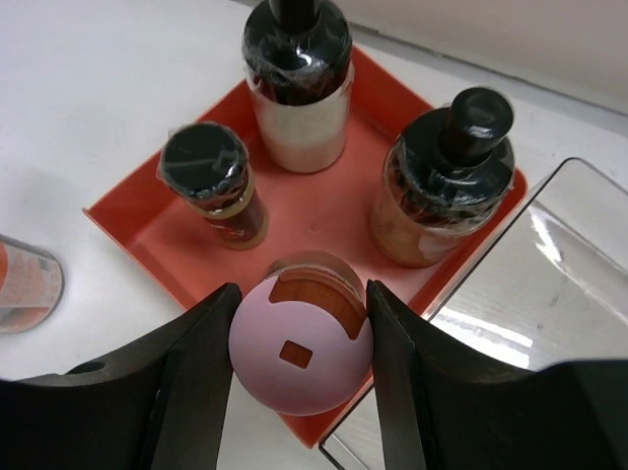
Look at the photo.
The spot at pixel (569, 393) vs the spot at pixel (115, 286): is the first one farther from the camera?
No

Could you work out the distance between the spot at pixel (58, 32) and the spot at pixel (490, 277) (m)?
Approx. 0.406 m

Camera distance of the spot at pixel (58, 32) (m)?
Approx. 0.346 m

